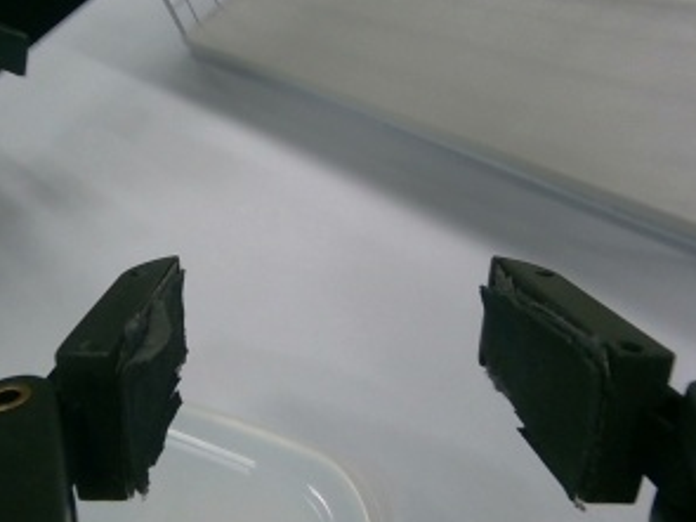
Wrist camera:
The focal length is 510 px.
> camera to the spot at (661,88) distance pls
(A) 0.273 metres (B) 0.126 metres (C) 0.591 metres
A
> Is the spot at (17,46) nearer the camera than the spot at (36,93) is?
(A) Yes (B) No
A
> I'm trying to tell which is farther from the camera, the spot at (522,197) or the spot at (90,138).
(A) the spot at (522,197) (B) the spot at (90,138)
B
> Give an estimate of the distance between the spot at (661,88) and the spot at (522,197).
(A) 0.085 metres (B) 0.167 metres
A
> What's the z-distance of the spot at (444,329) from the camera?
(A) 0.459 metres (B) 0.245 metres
B
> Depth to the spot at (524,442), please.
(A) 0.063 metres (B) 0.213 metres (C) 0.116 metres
B
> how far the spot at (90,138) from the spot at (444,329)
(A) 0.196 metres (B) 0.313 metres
B
